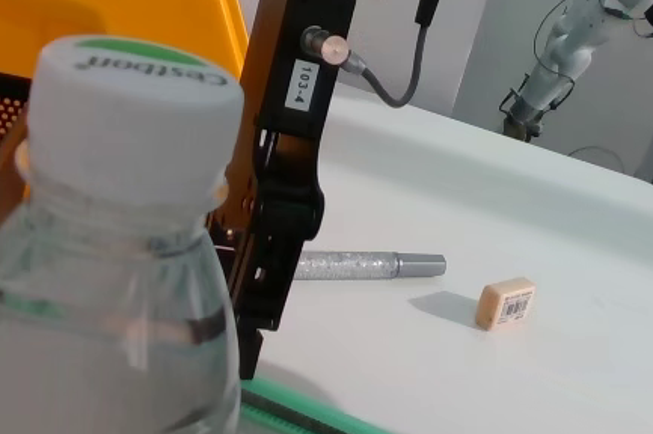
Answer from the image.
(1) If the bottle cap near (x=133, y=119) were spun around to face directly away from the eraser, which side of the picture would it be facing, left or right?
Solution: left
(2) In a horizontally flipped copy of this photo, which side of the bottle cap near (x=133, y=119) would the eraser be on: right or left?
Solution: left
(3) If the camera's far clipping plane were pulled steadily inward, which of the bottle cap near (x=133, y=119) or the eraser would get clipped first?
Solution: the eraser
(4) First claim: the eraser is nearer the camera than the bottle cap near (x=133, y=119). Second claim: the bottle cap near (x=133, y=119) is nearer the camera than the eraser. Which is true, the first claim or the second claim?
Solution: the second claim
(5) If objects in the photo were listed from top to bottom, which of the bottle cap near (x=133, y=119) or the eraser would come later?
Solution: the eraser
